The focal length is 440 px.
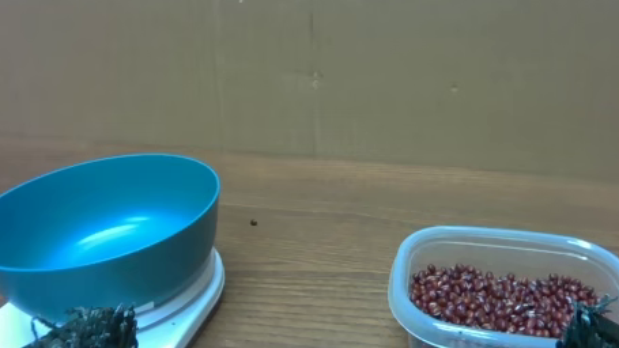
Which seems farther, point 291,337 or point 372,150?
point 372,150

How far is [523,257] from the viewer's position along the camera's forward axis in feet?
1.05

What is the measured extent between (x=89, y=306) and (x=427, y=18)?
18.45 inches

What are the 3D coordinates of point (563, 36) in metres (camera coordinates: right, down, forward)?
(0.305, -0.166, 0.498)

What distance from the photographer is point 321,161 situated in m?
0.65

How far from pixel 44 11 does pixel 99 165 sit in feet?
1.37

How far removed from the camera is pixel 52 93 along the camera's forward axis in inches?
29.19

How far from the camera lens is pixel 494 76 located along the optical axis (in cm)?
54.0

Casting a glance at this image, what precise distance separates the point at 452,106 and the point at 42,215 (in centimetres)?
46.5

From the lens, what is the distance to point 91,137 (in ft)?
2.48

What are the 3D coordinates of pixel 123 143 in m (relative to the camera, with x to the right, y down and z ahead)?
(-0.296, -0.049, 0.737)

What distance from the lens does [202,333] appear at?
0.35 meters

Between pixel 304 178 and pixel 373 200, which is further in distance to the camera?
pixel 304 178

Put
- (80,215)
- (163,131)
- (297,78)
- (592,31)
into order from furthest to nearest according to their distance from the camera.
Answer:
(163,131)
(297,78)
(592,31)
(80,215)

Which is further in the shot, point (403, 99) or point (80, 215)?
point (403, 99)

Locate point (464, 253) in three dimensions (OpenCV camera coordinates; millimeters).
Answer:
(120, 62, 332)

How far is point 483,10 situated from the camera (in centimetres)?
51.4

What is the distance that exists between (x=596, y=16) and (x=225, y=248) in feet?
1.61

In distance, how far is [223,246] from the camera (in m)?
0.46

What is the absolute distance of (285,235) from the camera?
469mm

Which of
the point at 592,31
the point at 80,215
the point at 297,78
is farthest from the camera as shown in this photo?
the point at 297,78

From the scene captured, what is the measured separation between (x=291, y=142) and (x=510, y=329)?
0.44 metres

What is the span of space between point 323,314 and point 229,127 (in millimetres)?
390
